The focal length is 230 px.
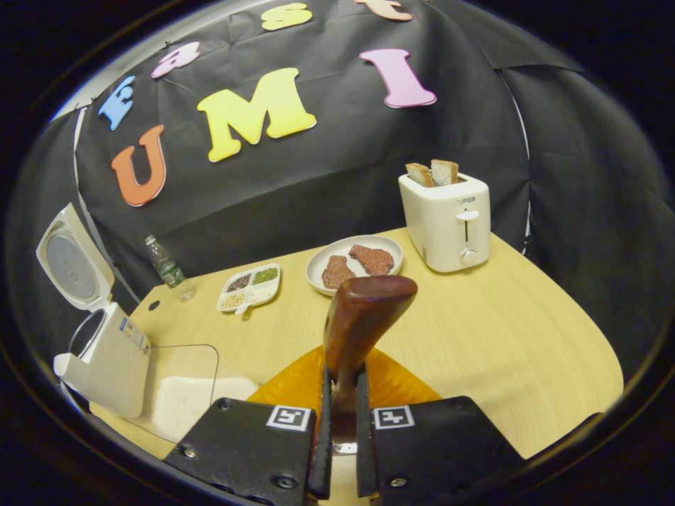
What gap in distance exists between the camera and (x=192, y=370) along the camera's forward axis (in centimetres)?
30.3

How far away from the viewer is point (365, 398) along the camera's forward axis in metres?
0.08

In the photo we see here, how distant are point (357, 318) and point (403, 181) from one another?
414 millimetres

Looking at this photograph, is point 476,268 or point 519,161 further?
point 519,161

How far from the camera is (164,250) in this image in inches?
20.03

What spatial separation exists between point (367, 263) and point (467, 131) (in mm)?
623

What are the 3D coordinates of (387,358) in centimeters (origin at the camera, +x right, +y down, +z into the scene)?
(2.9, 7.0, 11.7)

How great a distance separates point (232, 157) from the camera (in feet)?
1.99

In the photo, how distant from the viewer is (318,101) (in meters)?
0.54

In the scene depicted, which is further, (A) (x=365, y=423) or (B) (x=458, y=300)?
(B) (x=458, y=300)

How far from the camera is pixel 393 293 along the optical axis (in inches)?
3.06

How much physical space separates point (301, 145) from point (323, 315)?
1.764 feet

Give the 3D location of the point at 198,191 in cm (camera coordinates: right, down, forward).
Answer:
(-46.9, -23.8, 63.6)

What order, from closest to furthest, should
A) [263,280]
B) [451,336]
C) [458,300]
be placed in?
[451,336] < [458,300] < [263,280]

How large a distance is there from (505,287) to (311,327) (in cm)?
34.2

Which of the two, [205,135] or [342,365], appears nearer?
[342,365]

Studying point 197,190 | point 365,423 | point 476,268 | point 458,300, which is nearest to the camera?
point 365,423

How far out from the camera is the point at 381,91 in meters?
0.52

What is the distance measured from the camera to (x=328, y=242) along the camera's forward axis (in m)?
0.73

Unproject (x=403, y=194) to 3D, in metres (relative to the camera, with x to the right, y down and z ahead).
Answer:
(0.139, -0.140, 0.448)

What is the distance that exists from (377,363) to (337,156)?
63.6 centimetres

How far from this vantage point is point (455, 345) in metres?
0.25

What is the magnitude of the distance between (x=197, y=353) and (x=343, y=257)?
401mm
